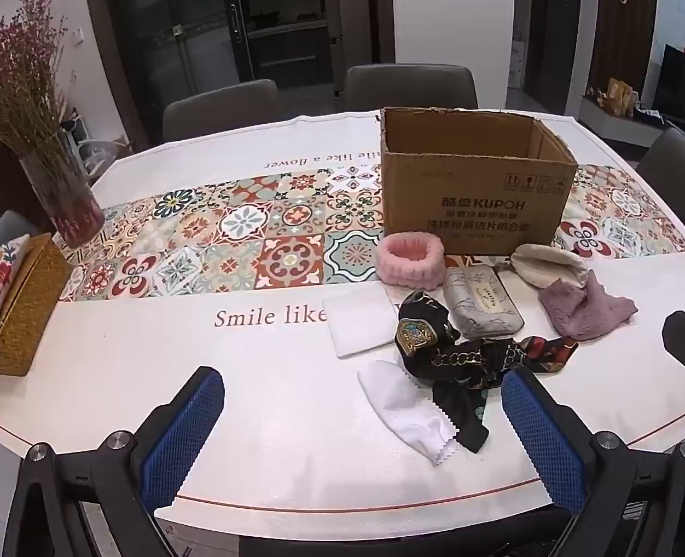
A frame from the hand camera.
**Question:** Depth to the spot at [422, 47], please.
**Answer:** 1.31 meters

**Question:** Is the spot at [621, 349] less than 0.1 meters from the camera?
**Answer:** Nope

